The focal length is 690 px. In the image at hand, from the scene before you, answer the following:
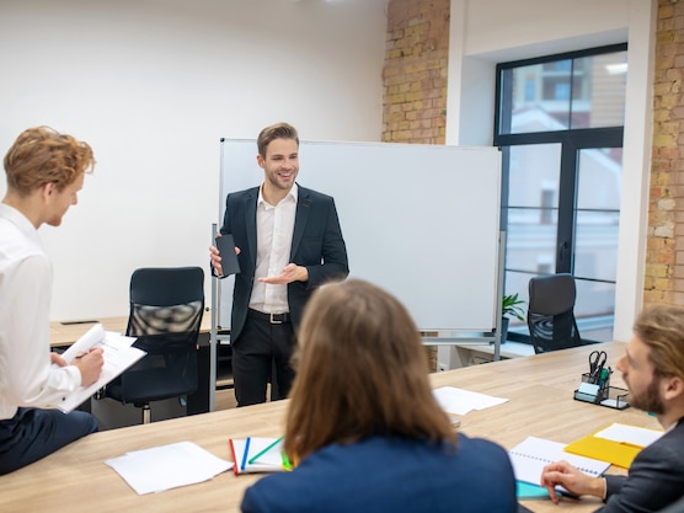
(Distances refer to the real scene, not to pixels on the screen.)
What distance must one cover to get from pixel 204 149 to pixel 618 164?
2.87 metres

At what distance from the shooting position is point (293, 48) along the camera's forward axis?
5325 mm

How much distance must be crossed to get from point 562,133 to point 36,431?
4189mm

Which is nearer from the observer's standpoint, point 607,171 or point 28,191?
point 28,191

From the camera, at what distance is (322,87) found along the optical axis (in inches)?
217

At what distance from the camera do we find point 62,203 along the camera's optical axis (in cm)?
187

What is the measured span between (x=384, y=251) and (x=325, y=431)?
323 centimetres

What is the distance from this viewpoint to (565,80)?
5.01m

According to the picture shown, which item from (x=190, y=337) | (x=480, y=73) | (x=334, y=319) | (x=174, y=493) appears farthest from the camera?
(x=480, y=73)

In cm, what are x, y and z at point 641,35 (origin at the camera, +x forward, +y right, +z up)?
(414, 179, 132)

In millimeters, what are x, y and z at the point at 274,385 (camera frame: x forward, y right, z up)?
(3238, -314, -605)

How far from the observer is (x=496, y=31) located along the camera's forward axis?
4995 mm

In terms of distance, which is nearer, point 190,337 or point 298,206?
point 298,206

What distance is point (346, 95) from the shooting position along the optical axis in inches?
223

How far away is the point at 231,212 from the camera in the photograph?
325 cm

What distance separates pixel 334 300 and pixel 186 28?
415 centimetres

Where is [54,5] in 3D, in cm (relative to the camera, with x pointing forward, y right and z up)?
(420, -175, 153)

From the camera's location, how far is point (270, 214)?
3187 mm

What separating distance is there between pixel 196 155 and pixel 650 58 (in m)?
2.97

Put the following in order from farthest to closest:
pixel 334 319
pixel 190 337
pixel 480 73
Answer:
pixel 480 73 > pixel 190 337 > pixel 334 319

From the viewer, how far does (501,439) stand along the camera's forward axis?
2.19 m

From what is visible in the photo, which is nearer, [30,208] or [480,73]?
[30,208]

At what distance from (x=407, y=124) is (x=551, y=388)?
3.25 metres
